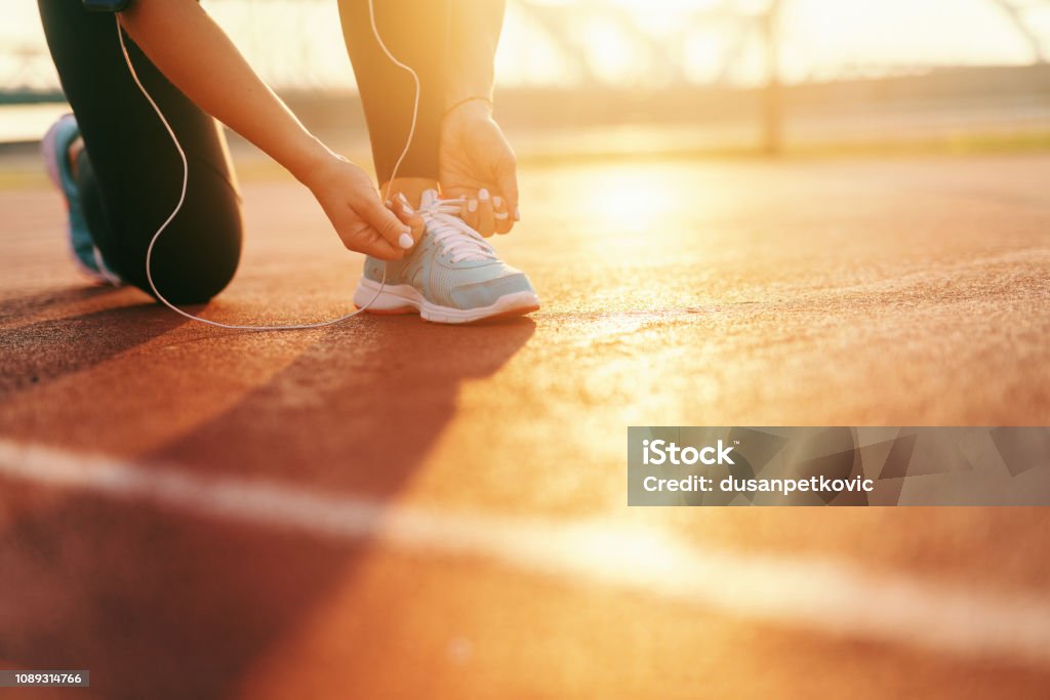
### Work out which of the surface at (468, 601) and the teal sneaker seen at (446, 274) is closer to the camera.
surface at (468, 601)

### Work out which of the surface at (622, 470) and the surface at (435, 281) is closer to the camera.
surface at (622, 470)

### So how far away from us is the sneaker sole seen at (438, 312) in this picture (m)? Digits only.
1.71

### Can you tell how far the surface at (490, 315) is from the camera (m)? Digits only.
1.68

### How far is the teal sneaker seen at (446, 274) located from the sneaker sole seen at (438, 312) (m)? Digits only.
0.05

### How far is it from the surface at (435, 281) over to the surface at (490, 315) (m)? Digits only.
0.09

